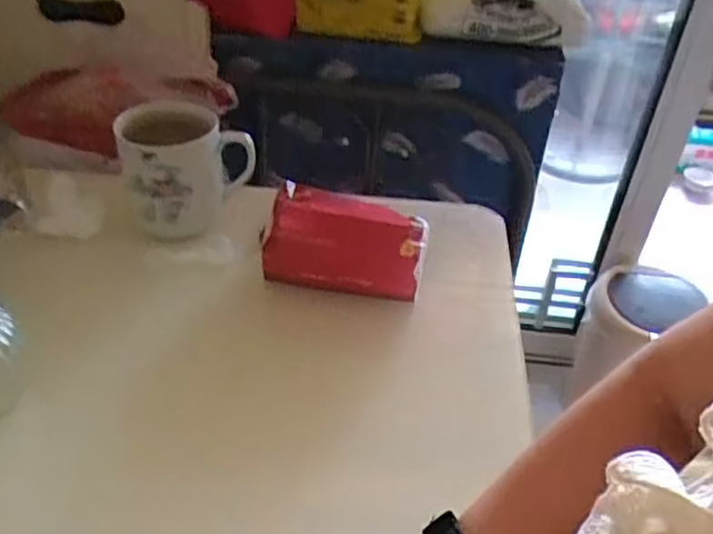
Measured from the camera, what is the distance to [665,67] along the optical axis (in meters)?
1.017

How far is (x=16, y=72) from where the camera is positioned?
44.09 inches

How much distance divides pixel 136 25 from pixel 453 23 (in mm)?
478

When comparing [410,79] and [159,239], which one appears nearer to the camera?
[159,239]

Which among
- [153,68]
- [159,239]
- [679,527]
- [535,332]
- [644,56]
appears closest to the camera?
[679,527]

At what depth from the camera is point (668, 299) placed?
52.37 inches

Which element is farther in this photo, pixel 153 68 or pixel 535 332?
pixel 535 332

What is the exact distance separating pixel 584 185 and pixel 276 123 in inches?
49.91

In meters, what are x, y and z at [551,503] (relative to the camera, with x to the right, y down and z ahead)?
(0.101, 0.123, 0.352)

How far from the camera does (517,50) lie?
1.007 metres

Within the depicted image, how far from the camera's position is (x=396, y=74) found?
1.011 metres

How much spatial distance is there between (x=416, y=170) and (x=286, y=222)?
1.972 ft

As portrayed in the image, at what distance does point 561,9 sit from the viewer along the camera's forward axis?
0.981 meters

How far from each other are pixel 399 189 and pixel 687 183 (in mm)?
1301

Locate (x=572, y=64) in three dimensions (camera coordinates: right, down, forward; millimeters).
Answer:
(558, -522, 1754)

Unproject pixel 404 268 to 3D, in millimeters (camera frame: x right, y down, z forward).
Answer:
(46, 1, 648)

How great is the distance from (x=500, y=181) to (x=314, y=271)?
25.41 inches

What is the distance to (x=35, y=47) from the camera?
108.8 cm

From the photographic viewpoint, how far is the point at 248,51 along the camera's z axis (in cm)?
110.1

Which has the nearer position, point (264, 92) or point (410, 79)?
point (410, 79)

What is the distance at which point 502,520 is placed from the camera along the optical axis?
0.357 metres

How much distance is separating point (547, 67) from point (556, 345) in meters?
0.725

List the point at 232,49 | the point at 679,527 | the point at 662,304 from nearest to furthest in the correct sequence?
the point at 679,527 < the point at 232,49 < the point at 662,304
